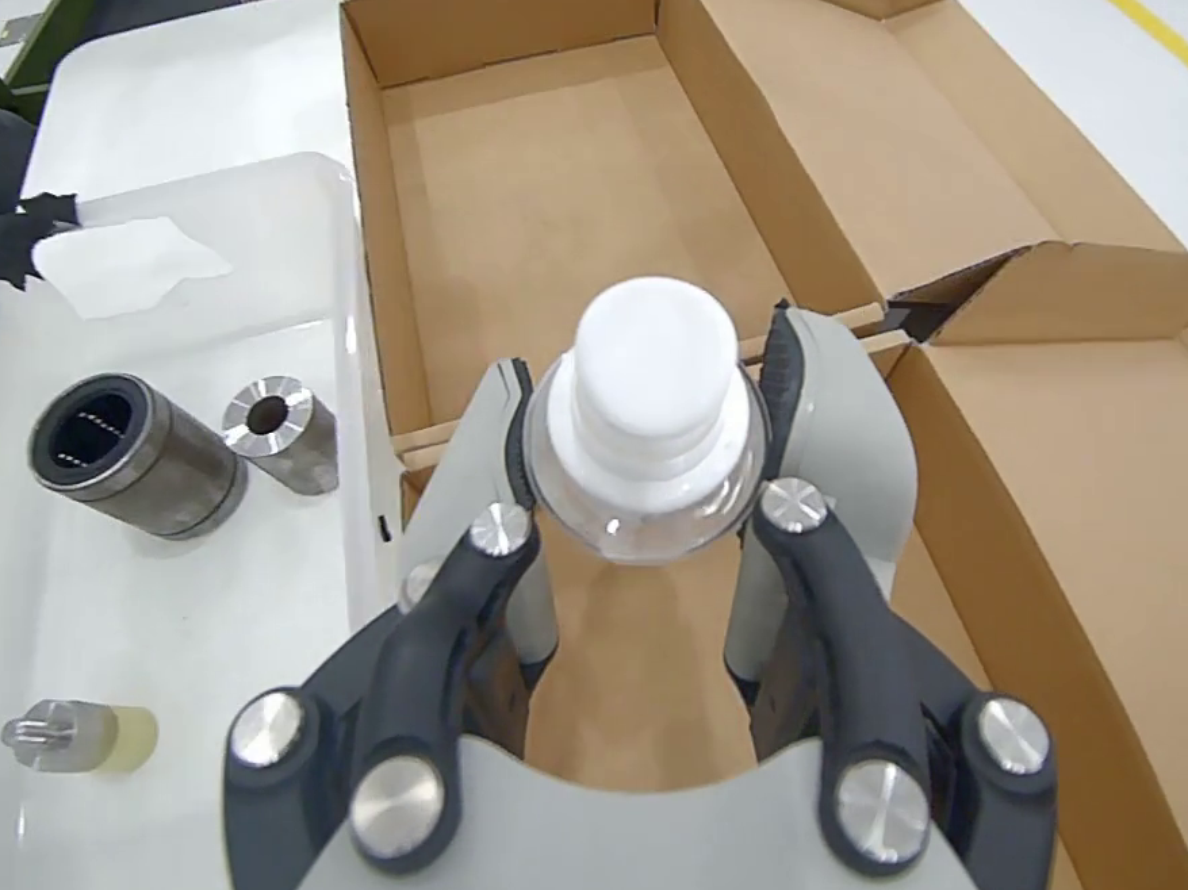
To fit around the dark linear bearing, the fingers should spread 5.3 cm.
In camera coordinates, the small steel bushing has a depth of 26.6 cm.
